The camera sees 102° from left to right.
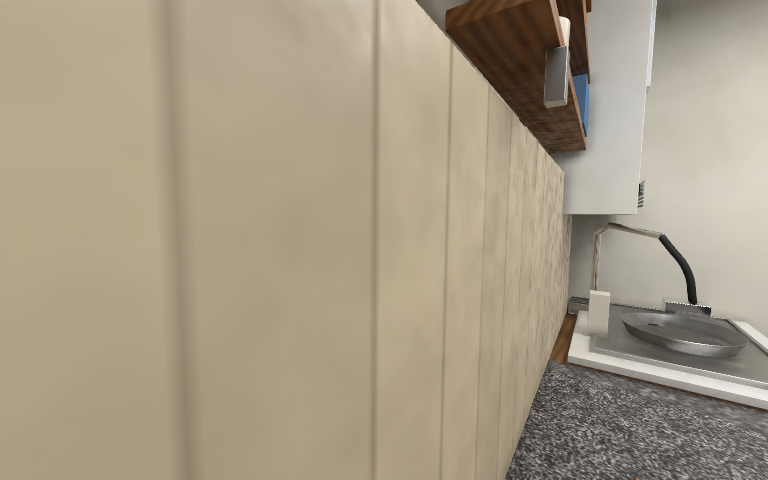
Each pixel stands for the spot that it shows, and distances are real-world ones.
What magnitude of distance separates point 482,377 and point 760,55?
214.1 centimetres

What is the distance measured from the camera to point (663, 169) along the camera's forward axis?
1658 mm

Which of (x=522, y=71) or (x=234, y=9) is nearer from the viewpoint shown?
(x=234, y=9)

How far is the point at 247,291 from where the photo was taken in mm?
148

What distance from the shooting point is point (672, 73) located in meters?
1.616

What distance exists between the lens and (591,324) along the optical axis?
131.9 centimetres

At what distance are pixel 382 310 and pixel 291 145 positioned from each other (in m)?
0.139

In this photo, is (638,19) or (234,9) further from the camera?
(638,19)

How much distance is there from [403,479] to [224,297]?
10.19 inches

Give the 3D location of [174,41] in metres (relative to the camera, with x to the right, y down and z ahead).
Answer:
(-0.079, -0.075, 0.118)

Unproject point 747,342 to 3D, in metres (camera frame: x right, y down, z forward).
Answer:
(1.333, 0.376, 1.147)

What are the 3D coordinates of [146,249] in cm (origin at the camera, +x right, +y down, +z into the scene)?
(-8.7, 0.3, 11.4)

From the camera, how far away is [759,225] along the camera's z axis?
1.478 meters

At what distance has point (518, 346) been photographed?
691 mm

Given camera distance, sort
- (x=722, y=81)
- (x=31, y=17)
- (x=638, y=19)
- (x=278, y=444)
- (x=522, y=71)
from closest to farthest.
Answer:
(x=31, y=17)
(x=278, y=444)
(x=522, y=71)
(x=638, y=19)
(x=722, y=81)

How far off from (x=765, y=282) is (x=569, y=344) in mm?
1056

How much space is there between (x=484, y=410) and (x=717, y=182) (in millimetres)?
1907

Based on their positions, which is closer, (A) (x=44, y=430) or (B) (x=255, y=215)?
(A) (x=44, y=430)

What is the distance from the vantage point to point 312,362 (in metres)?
0.185

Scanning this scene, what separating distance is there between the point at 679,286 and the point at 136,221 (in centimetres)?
226.9

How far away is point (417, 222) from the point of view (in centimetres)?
28.1

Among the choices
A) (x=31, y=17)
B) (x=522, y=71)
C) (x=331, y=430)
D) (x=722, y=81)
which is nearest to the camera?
(x=31, y=17)

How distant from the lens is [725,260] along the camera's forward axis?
5.081 ft
